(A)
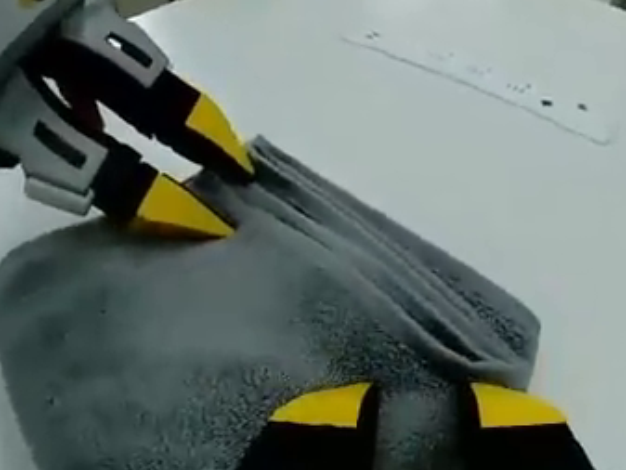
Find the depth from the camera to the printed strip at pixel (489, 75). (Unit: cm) 30.6 centimetres
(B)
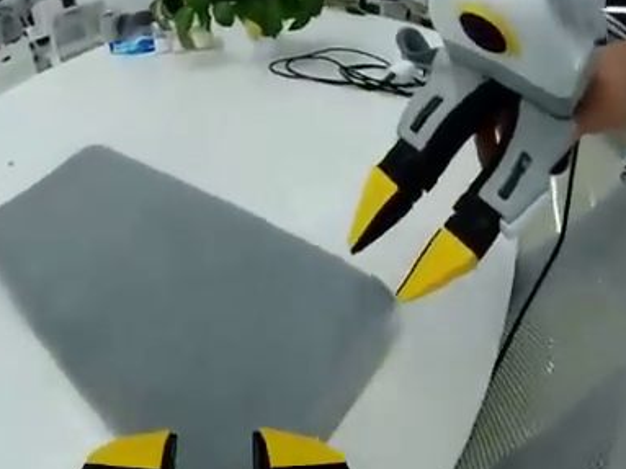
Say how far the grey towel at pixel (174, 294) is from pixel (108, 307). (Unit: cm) 5.1 centimetres
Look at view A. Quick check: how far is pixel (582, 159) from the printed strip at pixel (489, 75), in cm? 13.0 centimetres
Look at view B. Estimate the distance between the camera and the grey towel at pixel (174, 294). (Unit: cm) 23.0 centimetres
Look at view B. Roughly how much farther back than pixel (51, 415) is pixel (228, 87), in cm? 38.3 centimetres
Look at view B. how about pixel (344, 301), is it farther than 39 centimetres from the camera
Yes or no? no
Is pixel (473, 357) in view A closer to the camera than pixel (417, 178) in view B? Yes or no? yes
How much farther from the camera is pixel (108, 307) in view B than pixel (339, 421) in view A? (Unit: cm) 12.2 centimetres
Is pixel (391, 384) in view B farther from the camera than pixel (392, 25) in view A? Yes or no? no
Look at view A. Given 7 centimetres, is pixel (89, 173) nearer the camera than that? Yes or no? no
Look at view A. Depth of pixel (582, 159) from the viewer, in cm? 22.0 centimetres
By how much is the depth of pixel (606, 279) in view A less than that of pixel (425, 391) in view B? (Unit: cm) 4.1 centimetres
